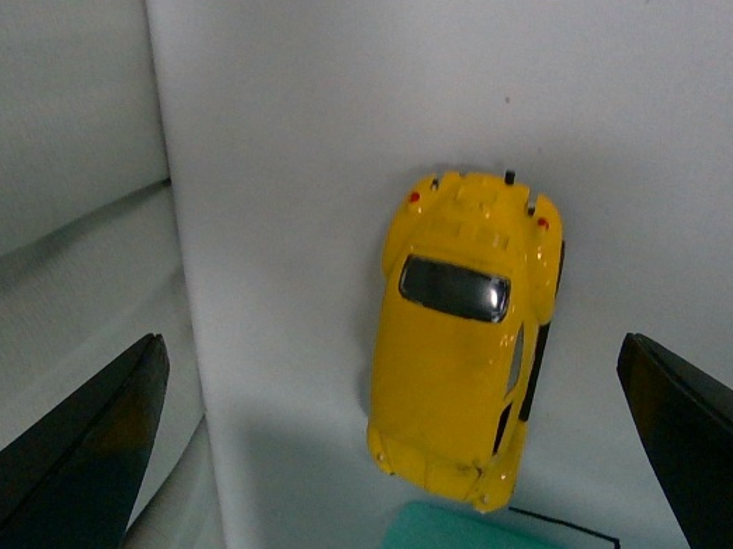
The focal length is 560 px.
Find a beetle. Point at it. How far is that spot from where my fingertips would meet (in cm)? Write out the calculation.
Where the fingertips would meet: pixel (382, 338), depth: about 10.2 cm
Beetle: pixel (461, 346), depth: about 13.2 cm
Ahead = object depth - fingertip depth = 13.2 - 10.2 = 3.0 cm
Right of the fingertips: about 2.1 cm
Down from the fingertips: about 0.8 cm
Distance = sqrt(ahead^2 + right^2 + down^2) = sqrt(3.0^2 + 2.1^2 + 0.8^2) = 3.7 cm
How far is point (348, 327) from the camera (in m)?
0.189
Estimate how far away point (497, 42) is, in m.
0.139
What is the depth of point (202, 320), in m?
0.220
